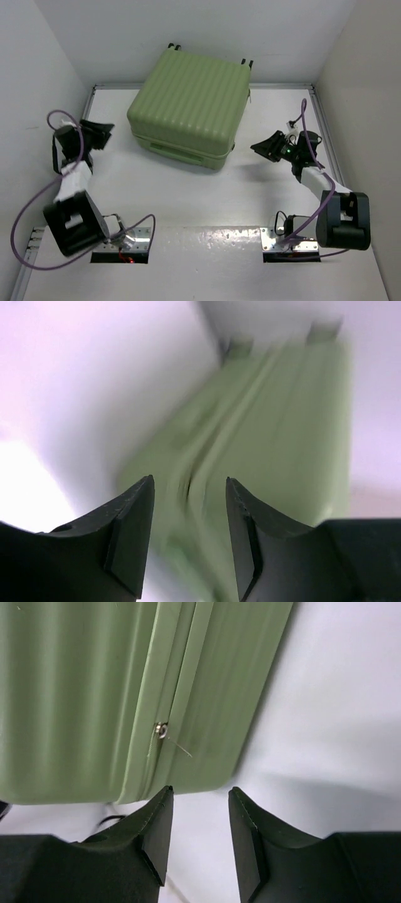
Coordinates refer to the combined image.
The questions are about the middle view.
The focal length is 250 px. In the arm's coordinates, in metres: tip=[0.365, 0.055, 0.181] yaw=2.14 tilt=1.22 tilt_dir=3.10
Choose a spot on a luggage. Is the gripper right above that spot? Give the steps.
Luggage: pixel (263, 439)
Spot straight below the gripper: (46, 472)
Offset right in the picture ≈ 0.173 m
Offset up in the picture ≈ 0.035 m
Picture right, in the arm's axes = (cos(yaw), sin(yaw)) = (cos(2.14), sin(2.14)) = (-0.539, 0.842)
Picture up, in the arm's axes = (-sin(yaw), cos(yaw)) = (-0.842, -0.539)
Move = offset right × picture right + offset up × picture up = 0.173 × (-0.539, 0.842) + 0.035 × (-0.842, -0.539) = (-0.123, 0.127) m
New position = tip + move = (0.365, 0.055) + (-0.123, 0.127) = (0.242, 0.182) m
Distance to move = √((-0.123)² + 0.127²) = 0.177 m
Lined up (within 0.02 m)? 0.177 ≥ 0.02, so no
